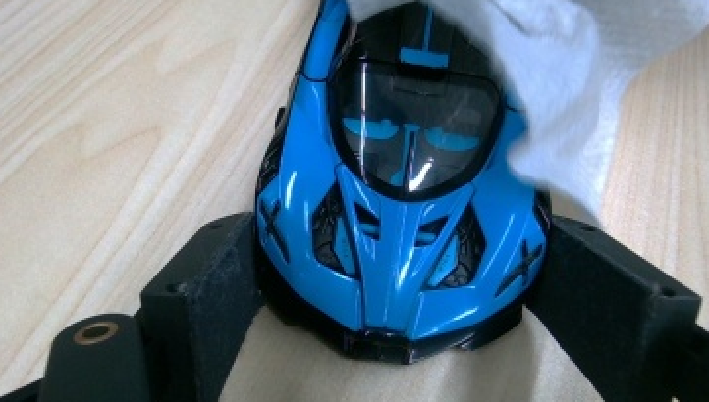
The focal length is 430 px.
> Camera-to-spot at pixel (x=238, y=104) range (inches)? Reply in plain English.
In this image, the depth of the spot at pixel (x=238, y=104) is roughly 5.4 inches.
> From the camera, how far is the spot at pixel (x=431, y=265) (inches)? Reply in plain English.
Along the camera's viewing axis, the spot at pixel (x=431, y=265) is 3.2 inches out.
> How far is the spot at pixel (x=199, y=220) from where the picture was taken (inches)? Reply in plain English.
The z-distance from the camera to the spot at pixel (x=199, y=220) is 4.6 inches.
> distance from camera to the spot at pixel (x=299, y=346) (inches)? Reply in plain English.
Relative to the camera, the spot at pixel (x=299, y=346) sits at a depth of 4.0 inches.
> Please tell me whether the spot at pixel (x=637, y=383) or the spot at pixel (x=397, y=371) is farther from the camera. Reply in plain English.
Of the pair the spot at pixel (x=637, y=383) and the spot at pixel (x=397, y=371), the one farther out is the spot at pixel (x=397, y=371).
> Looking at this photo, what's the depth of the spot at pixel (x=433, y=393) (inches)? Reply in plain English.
From where the picture was taken, the spot at pixel (x=433, y=393) is about 3.9 inches away.
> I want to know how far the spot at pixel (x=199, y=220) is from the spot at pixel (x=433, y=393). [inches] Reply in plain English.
Measured point to point, the spot at pixel (x=199, y=220) and the spot at pixel (x=433, y=393) are 3.0 inches apart.
